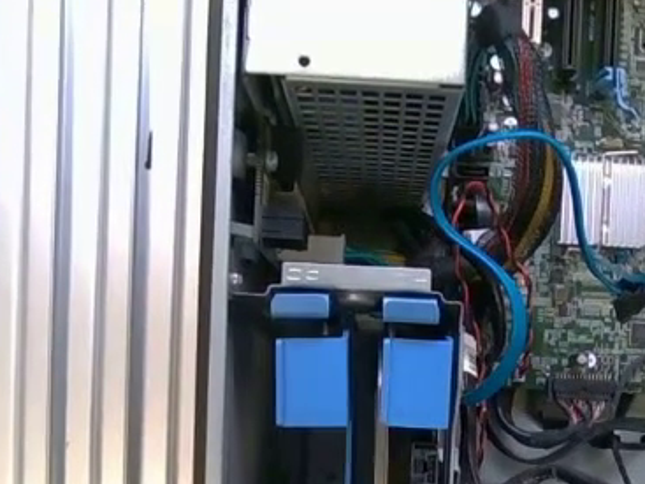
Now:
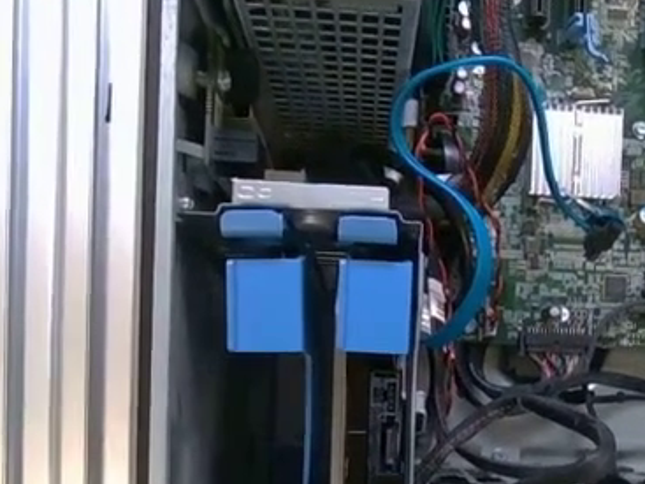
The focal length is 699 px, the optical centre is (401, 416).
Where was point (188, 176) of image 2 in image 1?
[236, 250]
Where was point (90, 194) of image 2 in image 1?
[131, 242]
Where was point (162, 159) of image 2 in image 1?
[218, 244]
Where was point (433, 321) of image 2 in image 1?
[467, 379]
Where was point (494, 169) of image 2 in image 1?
[527, 228]
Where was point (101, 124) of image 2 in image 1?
[141, 173]
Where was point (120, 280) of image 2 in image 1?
[159, 325]
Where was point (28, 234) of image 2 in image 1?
[72, 281]
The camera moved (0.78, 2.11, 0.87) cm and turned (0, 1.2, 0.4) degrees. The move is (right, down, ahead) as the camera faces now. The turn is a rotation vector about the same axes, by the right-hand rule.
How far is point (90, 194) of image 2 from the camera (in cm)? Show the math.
Match in image 1: (131, 242)
Lens distortion: small
Without the rotation = (131, 242) rotated by (0, -1.2, -0.4) degrees = (113, 242)
Parallax in y = 242 − 194 = 48 px
Pixels from centre = 242 − 416 = -174 px
Depth = (focal length × move down − pixels from centre × move ahead) ÷ parallax = (699 × 2.11 − (-174) × 0.87) ÷ 48 = (1474.89 − (-151.38)) ÷ 48 = 1626.27 ÷ 48 = 33.9 cm
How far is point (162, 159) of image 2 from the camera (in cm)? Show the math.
Match in image 1: (218, 244)
Lens distortion: small
Without the rotation = (218, 244) rotated by (0, -1.2, -0.4) degrees = (201, 244)
Parallax in y = 244 − 159 = 85 px
Pixels from centre = 244 − 416 = -172 px
Depth = (focal length × move down − pixels from centre × move ahead) ÷ parallax = (699 × 2.11 − (-172) × 0.87) ÷ 85 = (1474.89 − (-149.64)) ÷ 85 = 1624.53 ÷ 85 = 19.1 cm
